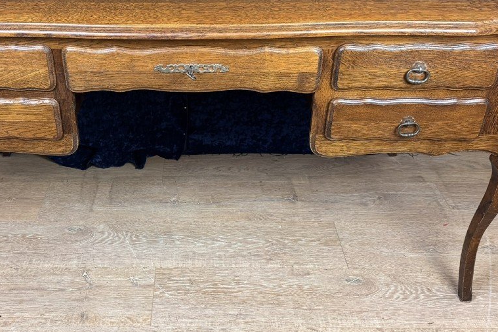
<question>Give me the direct distance from the oak desk located at [199, 33] to the brass drawer pull located at [191, 69].</question>
<answer>Approx. 0.10m</answer>
<question>How big is the brass drawer pull located at [191, 69] along its longest side?</question>
<answer>Approx. 0.16m</answer>
<question>How far does the desk drawer located at [191, 69] extend at its longest?</question>
<answer>Approx. 0.53m</answer>
<question>Distance of the brass drawer pull located at [191, 69] from the lens?</question>
<answer>Approx. 1.43m</answer>
